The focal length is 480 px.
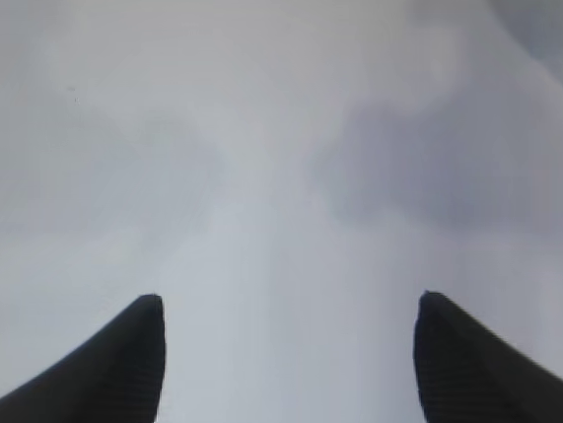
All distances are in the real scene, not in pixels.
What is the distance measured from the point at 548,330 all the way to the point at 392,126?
13.4cm

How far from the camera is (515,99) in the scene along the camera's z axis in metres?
0.26

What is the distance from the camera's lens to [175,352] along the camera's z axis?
26.2 centimetres

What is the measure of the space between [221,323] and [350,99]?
140 millimetres

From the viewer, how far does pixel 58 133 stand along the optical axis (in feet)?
0.87

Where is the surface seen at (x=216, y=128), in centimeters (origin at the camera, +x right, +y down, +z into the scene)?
(-3.6, -4.5, 26.4)

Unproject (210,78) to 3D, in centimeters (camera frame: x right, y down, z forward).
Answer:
(-3.9, -7.3, 26.5)

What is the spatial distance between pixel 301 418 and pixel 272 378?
0.084 feet

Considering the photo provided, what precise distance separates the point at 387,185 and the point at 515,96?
8.3 cm

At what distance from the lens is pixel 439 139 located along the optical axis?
0.26 m

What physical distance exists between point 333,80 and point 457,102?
6.8cm

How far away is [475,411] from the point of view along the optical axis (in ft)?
0.29

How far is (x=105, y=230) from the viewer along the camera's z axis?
264 millimetres

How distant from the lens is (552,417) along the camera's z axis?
0.228ft

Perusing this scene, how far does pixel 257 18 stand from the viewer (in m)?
0.27

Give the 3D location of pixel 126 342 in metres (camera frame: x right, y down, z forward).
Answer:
(-0.030, 0.025, 0.095)

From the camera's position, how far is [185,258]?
0.26 metres
